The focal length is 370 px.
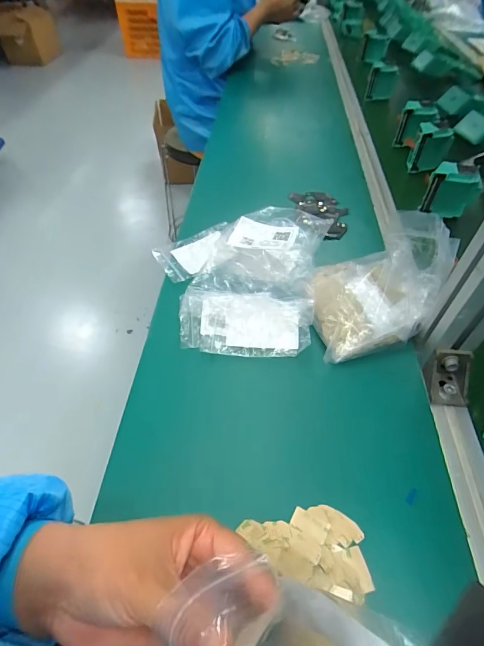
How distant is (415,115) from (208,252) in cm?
52.8

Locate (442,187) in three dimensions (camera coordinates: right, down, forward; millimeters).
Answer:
(302, -204, 562)

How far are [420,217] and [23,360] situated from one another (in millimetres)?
2296

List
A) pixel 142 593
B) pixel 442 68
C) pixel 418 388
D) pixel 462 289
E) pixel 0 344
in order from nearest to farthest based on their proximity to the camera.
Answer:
pixel 142 593 < pixel 462 289 < pixel 418 388 < pixel 442 68 < pixel 0 344

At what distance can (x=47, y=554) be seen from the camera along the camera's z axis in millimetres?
215

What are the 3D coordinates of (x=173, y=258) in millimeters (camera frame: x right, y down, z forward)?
(-94, -88, 514)

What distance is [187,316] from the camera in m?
0.429

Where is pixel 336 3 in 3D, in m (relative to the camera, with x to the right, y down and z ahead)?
(0.374, -1.268, 1.484)

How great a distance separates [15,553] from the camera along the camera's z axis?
223 millimetres

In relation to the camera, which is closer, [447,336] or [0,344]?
[447,336]

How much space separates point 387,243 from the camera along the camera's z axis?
1.508 feet

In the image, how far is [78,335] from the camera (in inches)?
87.86

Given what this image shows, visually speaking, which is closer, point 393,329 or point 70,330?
point 393,329

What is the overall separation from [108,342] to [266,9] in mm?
1783

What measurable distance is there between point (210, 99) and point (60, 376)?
5.859ft

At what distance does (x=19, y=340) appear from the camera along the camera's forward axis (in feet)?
7.095

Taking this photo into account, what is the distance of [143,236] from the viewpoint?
1924 mm

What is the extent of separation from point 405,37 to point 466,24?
0.552 meters

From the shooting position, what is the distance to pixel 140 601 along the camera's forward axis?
18.2cm

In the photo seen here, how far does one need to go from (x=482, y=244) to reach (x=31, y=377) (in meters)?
2.391

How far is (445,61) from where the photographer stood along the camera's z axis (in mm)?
1030

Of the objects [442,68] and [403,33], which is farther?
[403,33]

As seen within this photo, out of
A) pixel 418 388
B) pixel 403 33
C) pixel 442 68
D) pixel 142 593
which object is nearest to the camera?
pixel 142 593
